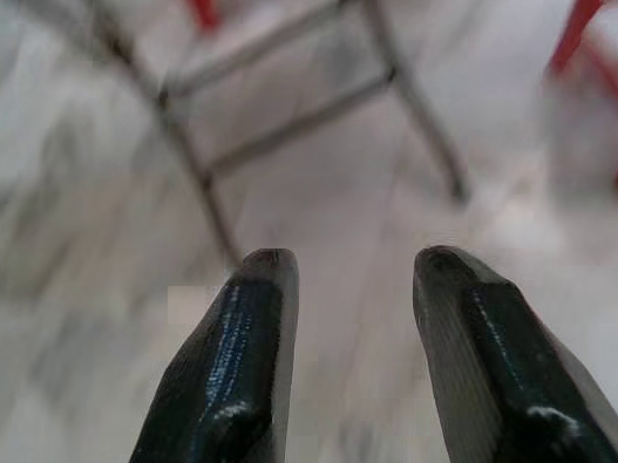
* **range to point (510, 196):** 805 millimeters
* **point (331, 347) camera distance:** 768 millimeters
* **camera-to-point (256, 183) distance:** 930 millimeters
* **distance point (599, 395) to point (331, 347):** 727 millimeters
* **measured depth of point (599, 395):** 60 millimeters
